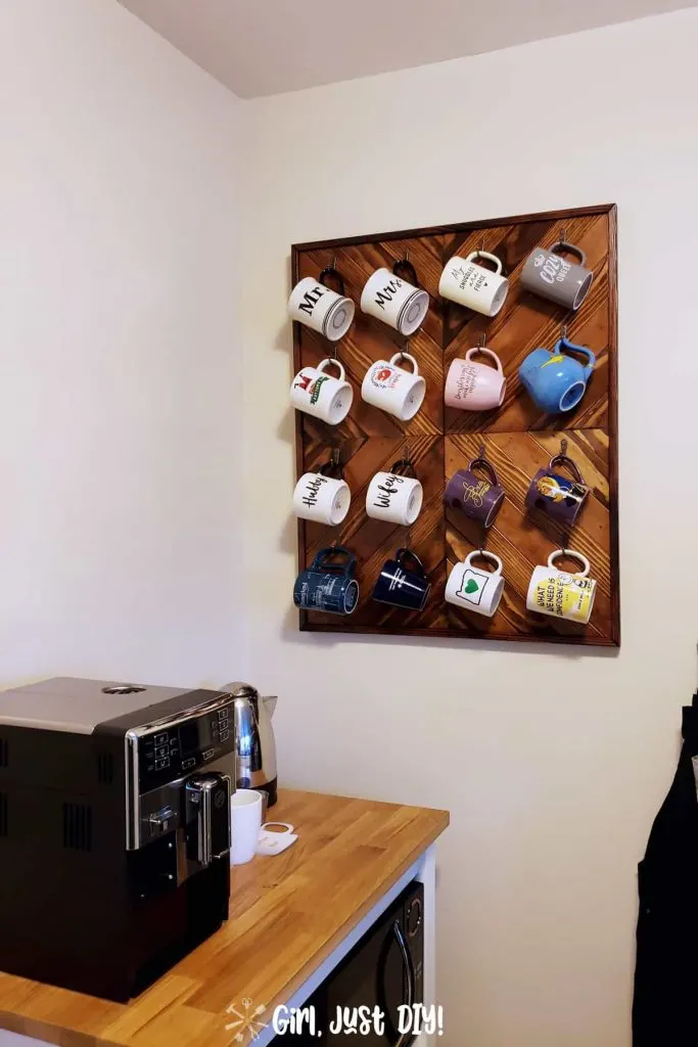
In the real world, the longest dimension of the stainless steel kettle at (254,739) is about 0.21 metres.
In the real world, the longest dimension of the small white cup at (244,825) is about 0.12 metres.
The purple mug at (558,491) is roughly 0.12 metres across.
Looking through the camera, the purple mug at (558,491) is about 2.29 metres away.
